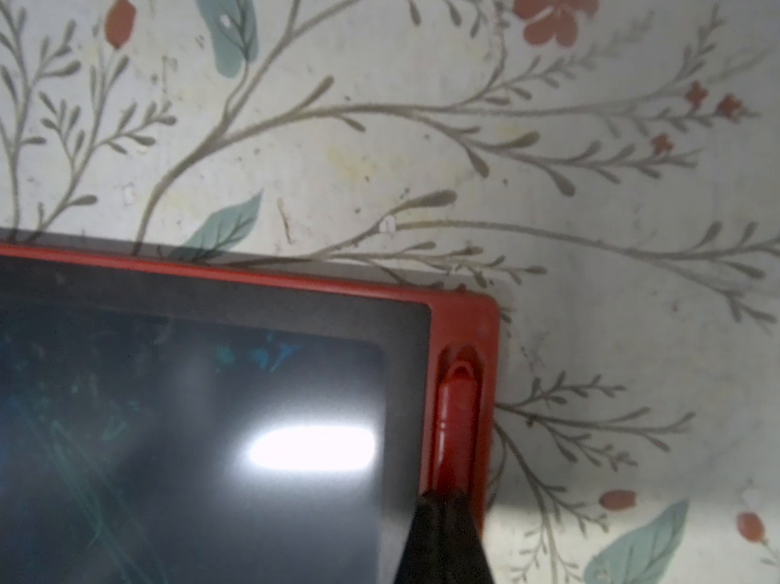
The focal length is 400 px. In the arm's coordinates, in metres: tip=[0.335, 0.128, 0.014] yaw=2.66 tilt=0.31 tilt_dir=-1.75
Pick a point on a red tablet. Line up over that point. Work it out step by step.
Red tablet: pixel (466, 318)
Where the gripper would land: (453, 494)
Gap right in the picture ~ 0.004 m
Gap up in the picture ~ 0.045 m
Picture right, in the arm's axes = (cos(yaw), sin(yaw)) = (cos(2.66), sin(2.66)) = (-0.886, 0.463)
Picture up, in the arm's axes = (-sin(yaw), cos(yaw)) = (-0.463, -0.886)
Move = gap right * picture right + gap up * picture up = 0.004 * (-0.886, 0.463) + 0.045 * (-0.463, -0.886) = (-0.024, -0.038) m
Goal = tip + move = (0.335, 0.128) + (-0.024, -0.038) = (0.311, 0.090) m
Length of the move = sqrt((-0.024)**2 + (-0.038)**2) = 0.045 m
Already lined up (within 0.02 m)? 0.045 >= 0.02, so no
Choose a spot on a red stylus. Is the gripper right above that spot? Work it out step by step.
Red stylus: pixel (455, 418)
Where the gripper would land: (453, 494)
Gap right in the picture ~ 0.001 m
Gap up in the picture ~ 0.023 m
Picture right, in the arm's axes = (cos(yaw), sin(yaw)) = (cos(2.66), sin(2.66)) = (-0.886, 0.463)
Picture up, in the arm's axes = (-sin(yaw), cos(yaw)) = (-0.463, -0.886)
Move = gap right * picture right + gap up * picture up = 0.001 * (-0.886, 0.463) + 0.023 * (-0.463, -0.886) = (-0.012, -0.020) m
Goal = tip + move = (0.335, 0.128) + (-0.012, -0.020) = (0.323, 0.108) m
Length of the move = sqrt((-0.012)**2 + (-0.020)**2) = 0.023 m
Lined up (within 0.02 m)? 0.023 >= 0.02, so no
